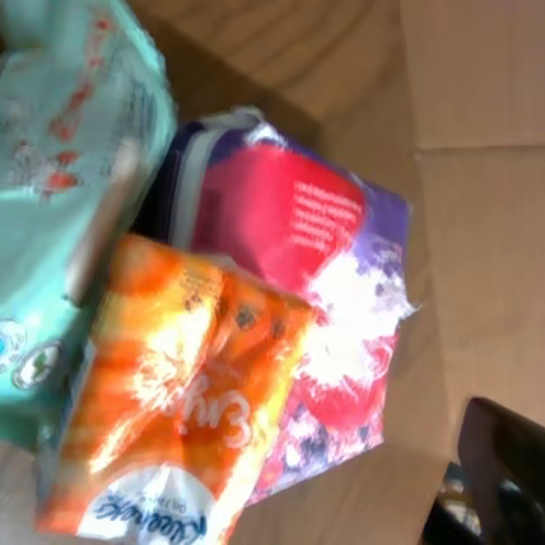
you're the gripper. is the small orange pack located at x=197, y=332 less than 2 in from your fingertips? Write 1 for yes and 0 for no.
1
